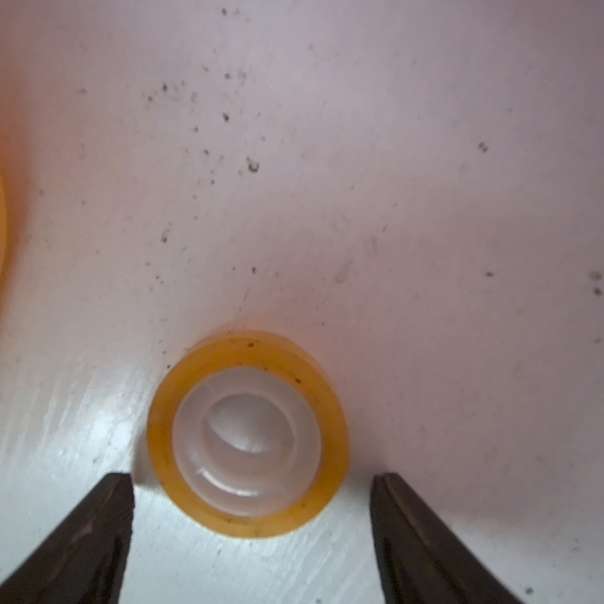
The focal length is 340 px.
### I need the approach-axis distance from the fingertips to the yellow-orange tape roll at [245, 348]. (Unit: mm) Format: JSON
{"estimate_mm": 10}

